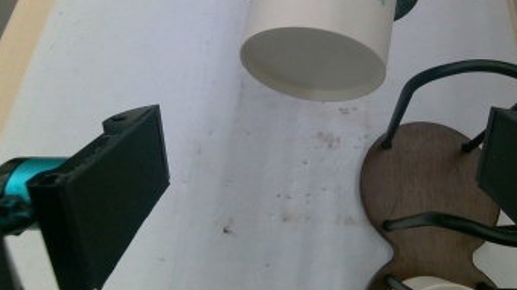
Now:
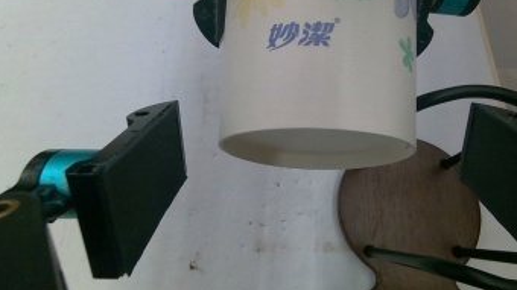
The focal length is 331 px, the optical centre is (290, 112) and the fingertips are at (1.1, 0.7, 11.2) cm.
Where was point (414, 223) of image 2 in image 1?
[432, 203]
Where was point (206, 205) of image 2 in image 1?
[239, 178]
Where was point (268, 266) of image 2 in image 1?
[293, 234]
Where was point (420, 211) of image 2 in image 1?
[439, 192]
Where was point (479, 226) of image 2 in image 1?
[498, 214]
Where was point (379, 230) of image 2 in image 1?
[398, 206]
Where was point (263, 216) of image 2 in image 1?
[291, 190]
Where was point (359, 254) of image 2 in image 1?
[378, 228]
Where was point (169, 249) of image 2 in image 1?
[206, 214]
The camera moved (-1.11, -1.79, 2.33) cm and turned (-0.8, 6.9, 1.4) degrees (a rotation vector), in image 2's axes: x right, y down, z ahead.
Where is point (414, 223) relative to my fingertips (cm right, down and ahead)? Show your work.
In image 1: (432, 203)
Lens distortion: small
With the camera's turn undone = (432, 203) rotated by (0.8, -6.9, -1.4) degrees = (388, 191)
Shift in y = 191 - 223 = -32 px
Pixels from centre = 191 - 112 = 79 px
Depth = (focal length * move down - pixels from centre * move ahead) / shift = (331 * (-1.79) - 79 * 2.33) / (-32) = (-592.49 - 184.07) / (-32) = -776.56 / (-32) = 24.3 cm
Right of the camera: about 9.1 cm
Down from the camera: about 8.3 cm
From the fingertips = (right, down, depth) - fingertips = (9.1, 8.3, 24.3) - (1.1, 0.7, 11.2) = (8.0, 7.6, 13.1) cm
Between the fingers? no
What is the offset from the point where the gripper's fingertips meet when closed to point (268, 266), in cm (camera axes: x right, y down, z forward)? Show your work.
In image 1: (293, 234)
Lens distortion: small
With the camera's turn undone = (293, 234) rotated by (0.8, -6.9, -1.4) degrees = (256, 230)
Shift in y = 230 - 266 = -36 px
Pixels from centre = 230 - 112 = 118 px
Depth = (focal length * move down - pixels from centre * move ahead) / shift = (331 * (-1.79) - 118 * 2.33) / (-36) = (-592.49 - 274.94) / (-36) = -867.43 / (-36) = 24.1 cm
Right of the camera = (x - centre x) * depth / focal length = (268 - 290) * 24.1 / 331 = -1.6 cm
Down from the camera = (y - centre y) * depth / focal length = (266 - 112) * 24.1 / 331 = 11.2 cm
From the fingertips = (right, down, depth) - fingertips = (-1.6, 11.2, 24.1) - (1.1, 0.7, 11.2) = (-2.7, 10.5, 12.9) cm
Between the fingers? no
